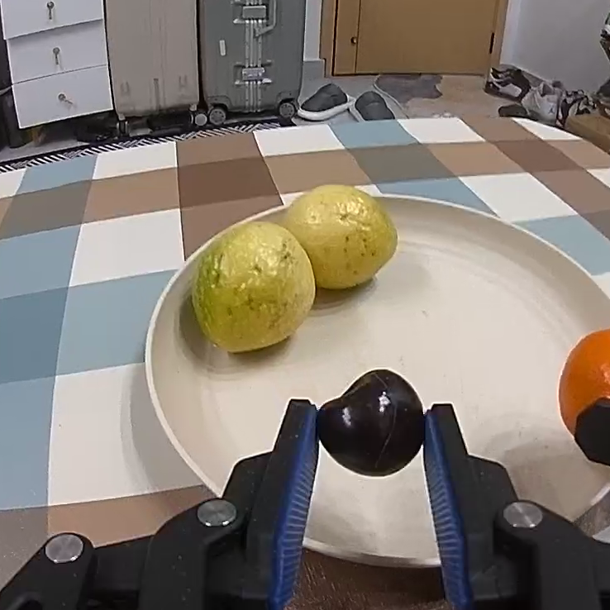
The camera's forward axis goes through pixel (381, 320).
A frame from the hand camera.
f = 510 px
Input: Please state where the dark plum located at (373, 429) is relative to the camera as three numbers (x, y, z) in inches, using axes x right, y down, z forward.
Output: [0.0, 1.3, 4.4]
